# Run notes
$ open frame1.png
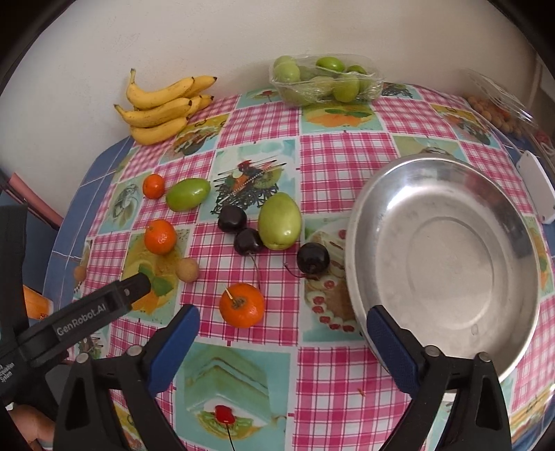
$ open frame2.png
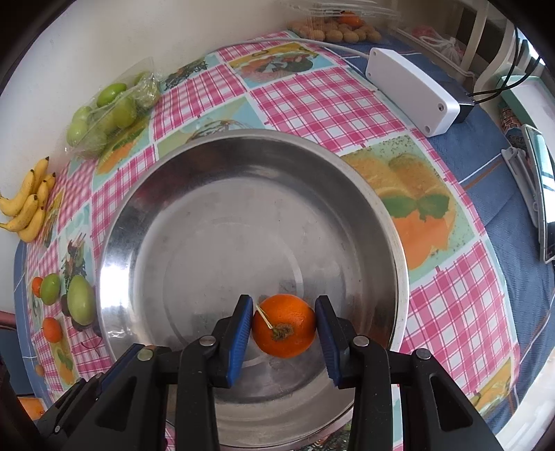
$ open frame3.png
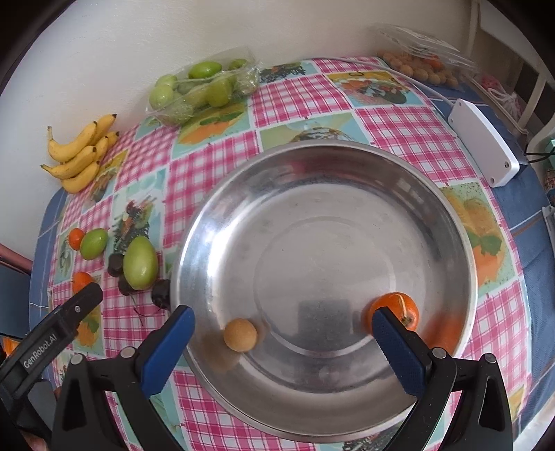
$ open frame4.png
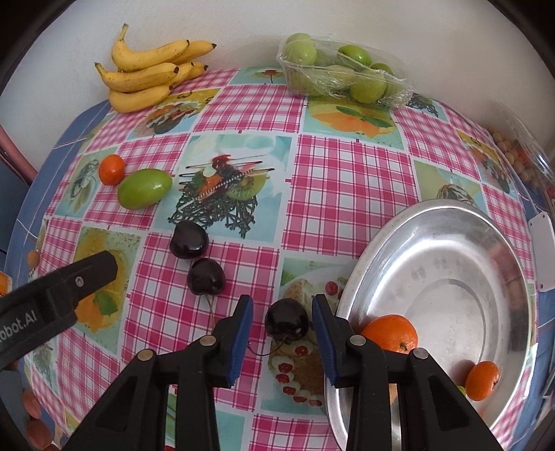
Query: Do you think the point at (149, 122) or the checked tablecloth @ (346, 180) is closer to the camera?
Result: Of the point at (149, 122) and the checked tablecloth @ (346, 180), the shallower in depth is the checked tablecloth @ (346, 180).
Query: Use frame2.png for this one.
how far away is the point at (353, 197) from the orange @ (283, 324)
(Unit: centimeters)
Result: Taking depth into account, the orange @ (283, 324) and the point at (353, 197) are 8.6 cm apart.
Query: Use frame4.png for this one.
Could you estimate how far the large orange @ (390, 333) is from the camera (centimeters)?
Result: The large orange @ (390, 333) has a depth from the camera of 10.7 cm.
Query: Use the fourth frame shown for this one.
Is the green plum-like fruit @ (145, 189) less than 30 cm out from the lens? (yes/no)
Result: yes
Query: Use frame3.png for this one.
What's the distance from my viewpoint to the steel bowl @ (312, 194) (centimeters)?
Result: The depth of the steel bowl @ (312, 194) is 18.9 cm.
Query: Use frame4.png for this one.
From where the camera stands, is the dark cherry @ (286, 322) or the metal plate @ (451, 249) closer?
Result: In the comparison between the dark cherry @ (286, 322) and the metal plate @ (451, 249), the closer to the camera is the dark cherry.
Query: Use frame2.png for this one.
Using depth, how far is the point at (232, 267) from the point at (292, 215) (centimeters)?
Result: Measured point to point, the point at (232, 267) and the point at (292, 215) are 5.8 cm apart.
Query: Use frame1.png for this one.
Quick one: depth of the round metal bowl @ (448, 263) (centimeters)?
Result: Looking through the camera, the round metal bowl @ (448, 263) is about 15.9 cm away.
